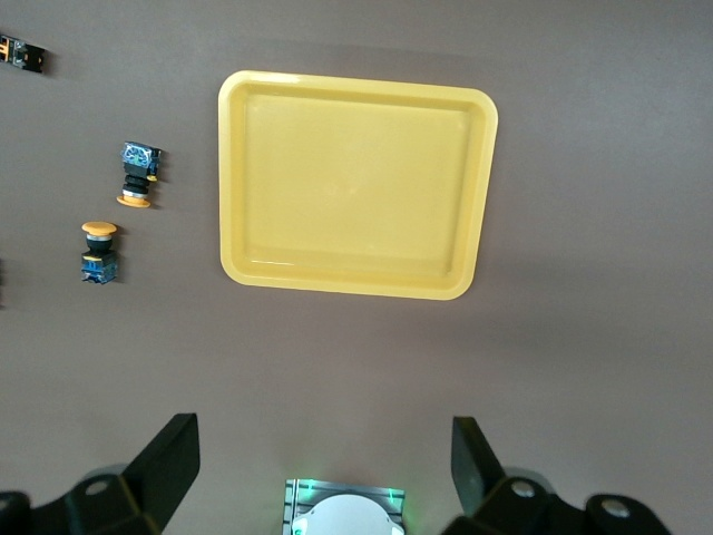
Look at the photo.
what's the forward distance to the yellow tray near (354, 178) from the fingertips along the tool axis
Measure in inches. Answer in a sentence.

The yellow tray near (354, 178) lies ahead of the gripper tips, along the gripper axis, by 16.3in.

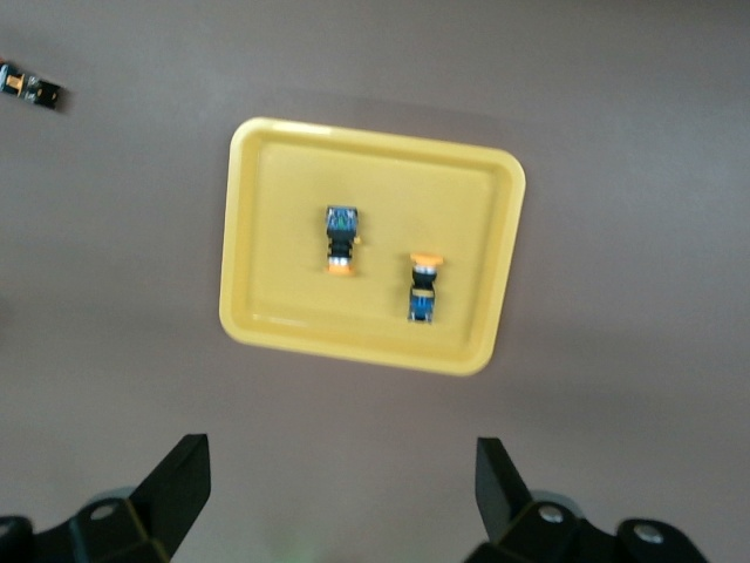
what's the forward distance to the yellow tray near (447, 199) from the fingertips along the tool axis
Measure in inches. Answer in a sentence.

The yellow tray near (447, 199) lies ahead of the gripper tips, along the gripper axis, by 15.2in.

